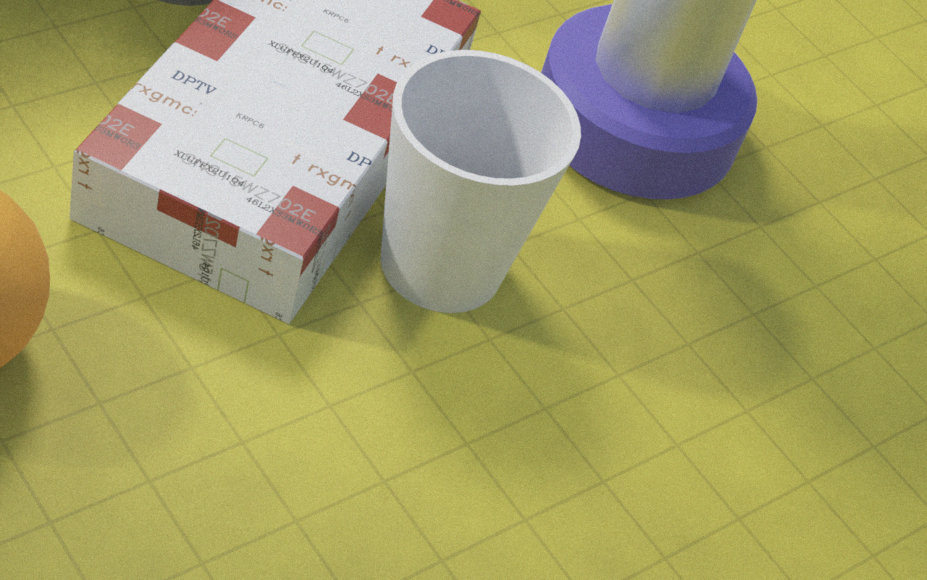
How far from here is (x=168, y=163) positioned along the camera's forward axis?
607mm

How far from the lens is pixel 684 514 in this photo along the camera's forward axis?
23.66 inches

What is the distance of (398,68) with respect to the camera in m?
0.667

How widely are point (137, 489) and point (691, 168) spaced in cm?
26.4

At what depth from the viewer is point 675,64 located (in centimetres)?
66.9

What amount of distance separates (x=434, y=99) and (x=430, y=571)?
17.3 centimetres

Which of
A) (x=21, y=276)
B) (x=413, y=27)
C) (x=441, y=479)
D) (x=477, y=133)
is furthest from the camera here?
(x=413, y=27)

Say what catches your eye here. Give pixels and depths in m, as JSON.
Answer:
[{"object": "box", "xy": [259, 140], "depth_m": 0.625}]

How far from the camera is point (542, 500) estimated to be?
592 millimetres

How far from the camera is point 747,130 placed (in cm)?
69.9

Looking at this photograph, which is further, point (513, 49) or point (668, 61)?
point (513, 49)

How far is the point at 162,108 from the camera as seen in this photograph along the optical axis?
0.625m

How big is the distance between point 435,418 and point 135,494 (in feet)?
0.362

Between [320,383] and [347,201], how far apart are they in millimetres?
67

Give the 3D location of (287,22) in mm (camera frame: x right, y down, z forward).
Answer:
(-69, -105, 671)

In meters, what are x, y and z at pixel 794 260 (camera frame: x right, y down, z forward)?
(0.136, -0.012, 0.698)

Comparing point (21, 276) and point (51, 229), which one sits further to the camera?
point (51, 229)

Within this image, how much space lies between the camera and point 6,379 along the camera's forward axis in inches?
22.70
